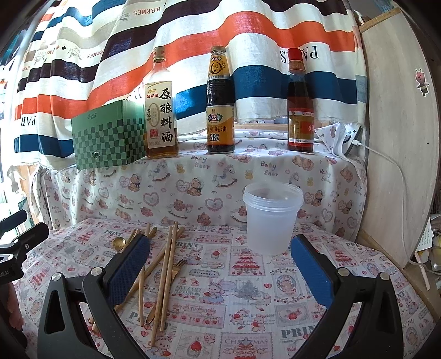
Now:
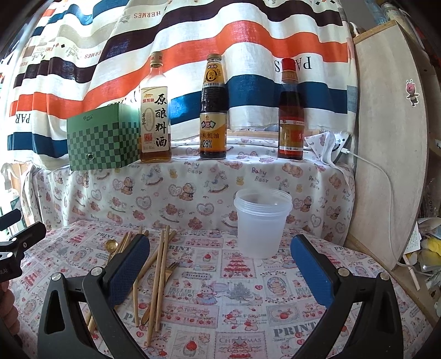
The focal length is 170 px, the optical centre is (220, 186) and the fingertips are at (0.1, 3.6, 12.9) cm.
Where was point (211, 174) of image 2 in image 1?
[219, 169]
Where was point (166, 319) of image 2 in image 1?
[172, 318]
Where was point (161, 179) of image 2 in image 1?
[169, 175]
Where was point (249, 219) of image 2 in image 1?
[258, 214]
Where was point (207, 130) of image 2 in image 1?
[214, 123]
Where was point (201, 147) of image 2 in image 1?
[208, 141]
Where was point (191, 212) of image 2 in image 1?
[200, 208]
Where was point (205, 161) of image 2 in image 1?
[213, 155]
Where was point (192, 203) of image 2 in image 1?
[200, 199]
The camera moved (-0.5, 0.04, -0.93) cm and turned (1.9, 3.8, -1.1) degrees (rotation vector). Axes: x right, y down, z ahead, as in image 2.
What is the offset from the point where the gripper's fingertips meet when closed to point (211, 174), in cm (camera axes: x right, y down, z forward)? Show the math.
Same point in image 1: (219, 169)
Lens distortion: small
Without the rotation = (219, 169) rotated by (-1.9, -3.8, 1.1) degrees = (208, 175)
Shift in x = 208 − 211 = -3 px, too small to triangulate
Estimated depth ≈ 32.8 cm
Right of the camera = (x − centre x) × depth ÷ focal length = (211 − 220) × 32.8 ÷ 170 = -1.7 cm
Down from the camera = (y − centre y) × depth ÷ focal length = (174 − 186) × 32.8 ÷ 170 = -2.3 cm
Offset = (right, down, depth) − fingertips = (-1.7, -2.3, 32.8) − (0.1, 3.6, 12.9) = (-1.8, -5.9, 19.9) cm
Between the fingers? no
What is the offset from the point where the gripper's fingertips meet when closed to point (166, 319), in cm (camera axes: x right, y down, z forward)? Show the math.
Same point in image 1: (172, 318)
Lens distortion: too large to triangulate
Estimated depth ≈ 14.7 cm
Right of the camera ≈ -6.4 cm
Down from the camera ≈ 15.7 cm
Offset = (right, down, depth) − fingertips = (-6.4, 15.7, 14.7) − (0.1, 3.6, 12.9) = (-6.5, 12.1, 1.8) cm
Between the fingers? no
